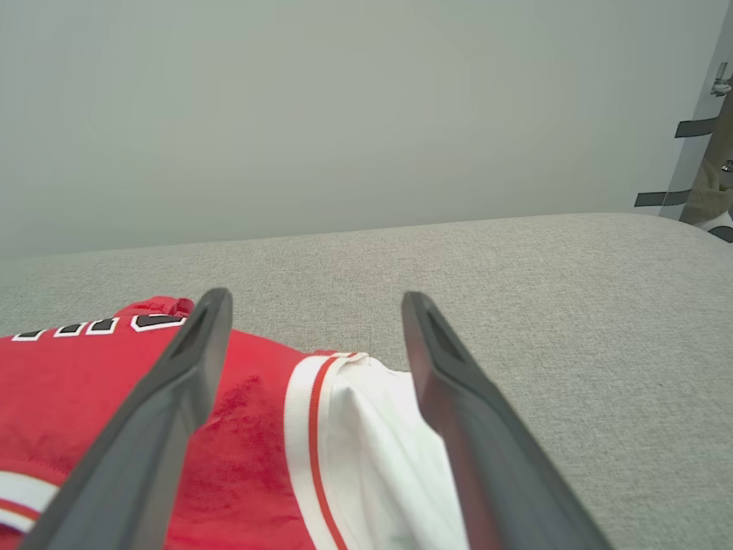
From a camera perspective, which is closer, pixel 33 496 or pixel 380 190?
pixel 33 496

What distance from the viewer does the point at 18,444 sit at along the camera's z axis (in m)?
0.159

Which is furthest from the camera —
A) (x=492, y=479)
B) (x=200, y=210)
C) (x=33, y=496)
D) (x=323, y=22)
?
(x=200, y=210)

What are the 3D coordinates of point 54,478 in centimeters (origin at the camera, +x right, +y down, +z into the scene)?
(-12.4, 8.2, 15.5)

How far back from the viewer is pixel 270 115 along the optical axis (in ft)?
1.769

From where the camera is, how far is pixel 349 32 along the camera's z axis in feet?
1.591

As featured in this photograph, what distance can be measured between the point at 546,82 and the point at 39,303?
580mm

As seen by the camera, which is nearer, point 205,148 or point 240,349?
point 240,349

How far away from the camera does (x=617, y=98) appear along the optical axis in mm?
538

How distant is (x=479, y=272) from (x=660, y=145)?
1.270 feet

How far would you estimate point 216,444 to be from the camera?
0.573ft

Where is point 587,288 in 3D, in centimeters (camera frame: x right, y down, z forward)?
(15.5, 1.0, 33.0)

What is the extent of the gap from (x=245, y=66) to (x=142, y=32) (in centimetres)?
13.3

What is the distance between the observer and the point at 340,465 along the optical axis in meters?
0.191

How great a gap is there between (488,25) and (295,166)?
0.282 meters

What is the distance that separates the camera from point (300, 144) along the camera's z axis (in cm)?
56.3

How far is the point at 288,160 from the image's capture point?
0.576m

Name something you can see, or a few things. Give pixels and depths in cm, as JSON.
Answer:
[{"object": "plain pale wall panel", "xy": [268, 81], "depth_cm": 51.5}]
